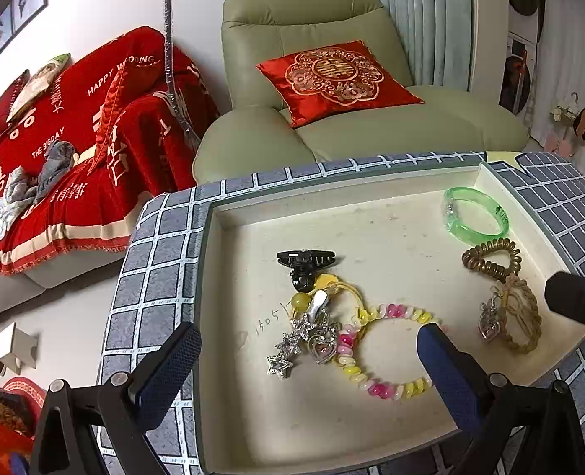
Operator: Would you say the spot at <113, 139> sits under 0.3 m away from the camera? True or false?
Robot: False
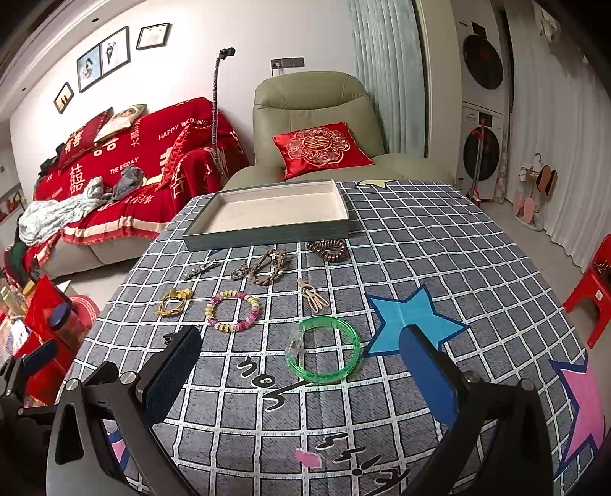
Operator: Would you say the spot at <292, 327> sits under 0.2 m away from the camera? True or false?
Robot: False
